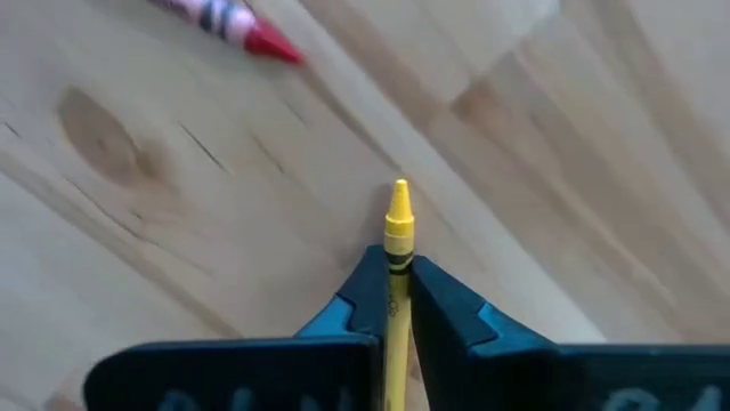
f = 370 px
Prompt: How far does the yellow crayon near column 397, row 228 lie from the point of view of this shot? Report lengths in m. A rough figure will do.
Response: Looks like 0.09 m.

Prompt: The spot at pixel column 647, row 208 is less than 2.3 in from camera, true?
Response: No.

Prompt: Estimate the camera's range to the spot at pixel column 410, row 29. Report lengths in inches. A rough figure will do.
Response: About 3 in.

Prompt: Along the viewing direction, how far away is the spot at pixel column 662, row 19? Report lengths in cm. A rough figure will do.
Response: Roughly 7 cm from the viewpoint.

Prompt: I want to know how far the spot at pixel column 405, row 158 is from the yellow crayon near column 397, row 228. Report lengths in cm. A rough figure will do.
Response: roughly 2 cm

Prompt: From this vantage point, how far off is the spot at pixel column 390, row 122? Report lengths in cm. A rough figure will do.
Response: The camera is 8 cm from the spot at pixel column 390, row 122.

